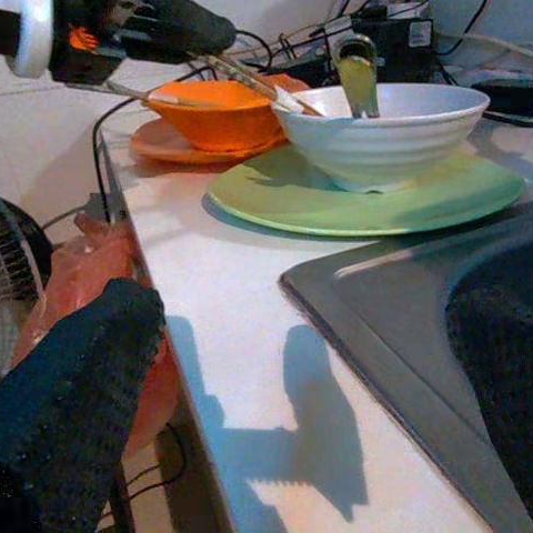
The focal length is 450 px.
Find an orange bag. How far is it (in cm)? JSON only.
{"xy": [100, 255], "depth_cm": 46.6}
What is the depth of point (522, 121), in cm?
48.8
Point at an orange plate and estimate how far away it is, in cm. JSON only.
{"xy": [158, 141], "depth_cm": 50.1}
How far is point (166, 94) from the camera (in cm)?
52.9
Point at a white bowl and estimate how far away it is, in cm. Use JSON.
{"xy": [364, 154], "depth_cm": 29.5}
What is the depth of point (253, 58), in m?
0.777
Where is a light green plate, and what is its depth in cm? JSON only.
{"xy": [275, 191], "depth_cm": 34.8}
